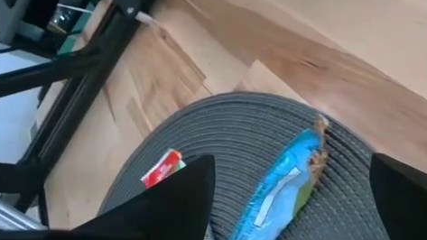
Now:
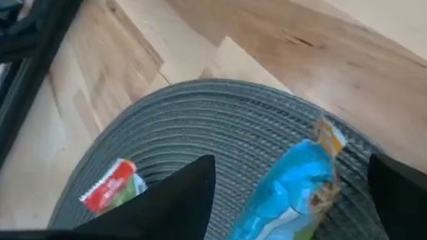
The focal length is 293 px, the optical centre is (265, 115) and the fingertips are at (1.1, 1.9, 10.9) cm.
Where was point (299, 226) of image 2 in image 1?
[301, 182]
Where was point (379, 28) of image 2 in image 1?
[363, 57]
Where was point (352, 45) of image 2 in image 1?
[345, 67]
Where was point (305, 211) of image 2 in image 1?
[305, 169]
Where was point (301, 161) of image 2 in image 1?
[303, 138]
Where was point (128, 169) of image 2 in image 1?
[176, 157]
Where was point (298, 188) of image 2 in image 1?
[300, 154]
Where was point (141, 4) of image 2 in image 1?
[188, 34]
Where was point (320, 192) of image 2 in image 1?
[314, 157]
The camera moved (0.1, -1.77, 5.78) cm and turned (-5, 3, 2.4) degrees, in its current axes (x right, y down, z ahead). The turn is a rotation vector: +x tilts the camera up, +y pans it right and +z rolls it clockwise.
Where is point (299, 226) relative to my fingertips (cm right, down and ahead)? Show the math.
Same point in image 1: (301, 182)
Lens distortion: small
With the camera's turn undone = (301, 182) rotated by (5, -3, -2.4) degrees = (287, 154)
Parallax in y = 154 - 226 = -72 px
Pixels from centre = 154 - 115 = 39 px
Depth = (focal length · move down - pixels from centre · move ahead) / parallax = (293 · (-1.77) - 39 · 5.78) / (-72) = (-518.61 - 225.42) / (-72) = -744.03 / (-72) = 10.3 cm
Right of the camera = (x - centre x) · depth / focal length = (299 - 265) · 10.3 / 293 = 1.2 cm
Down from the camera = (y - centre y) · depth / focal length = (226 - 115) · 10.3 / 293 = 3.9 cm
From the fingertips = (right, down, depth) - fingertips = (1.2, 3.9, 10.3) - (1.1, 1.9, 10.9) = (0.1, 2.0, -0.6) cm
Is that point where the fingertips would close? maybe
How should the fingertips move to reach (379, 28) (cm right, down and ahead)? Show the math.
Same point in image 1: (363, 57)
Lens distortion: small
With the camera's turn undone = (363, 57) rotated by (5, -3, -2.4) degrees = (345, 27)
Parallax in x = 345 - 379 = -34 px
Pixels from centre = 345 - 265 = 80 px
Depth = (focal length · move right - pixels from centre · move ahead) / parallax = (293 · 0.1 - 80 · 5.78) / (-34) = (29.3 - 462.4) / (-34) = -433.1 / (-34) = 12.7 cm
Right of the camera = (x - centre x) · depth / focal length = (379 - 265) · 12.7 / 293 = 4.9 cm
Down from the camera = (y - centre y) · depth / focal length = (28 - 115) · 12.7 / 293 = -3.8 cm
From the fingertips = (right, down, depth) - fingertips = (4.9, -3.8, 12.7) - (1.1, 1.9, 10.9) = (3.8, -5.7, 1.8) cm
Is that point where the fingertips would close? no
